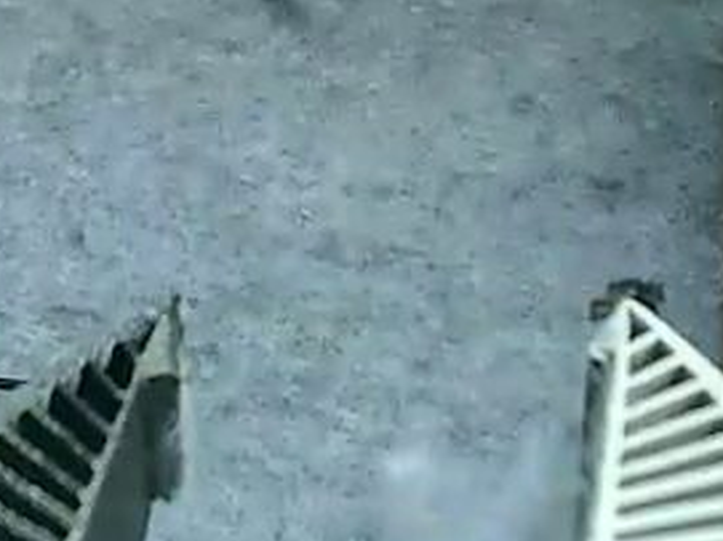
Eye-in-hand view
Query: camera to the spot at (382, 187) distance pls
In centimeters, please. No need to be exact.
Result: 28 cm
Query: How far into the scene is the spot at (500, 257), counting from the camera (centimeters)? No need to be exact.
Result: 27 cm
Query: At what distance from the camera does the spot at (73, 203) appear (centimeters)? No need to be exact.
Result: 26 cm
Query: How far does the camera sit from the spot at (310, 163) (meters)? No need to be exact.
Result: 0.28 m
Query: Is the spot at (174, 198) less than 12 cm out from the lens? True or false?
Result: false
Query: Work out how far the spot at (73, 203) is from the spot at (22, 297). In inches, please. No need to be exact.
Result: 1 in
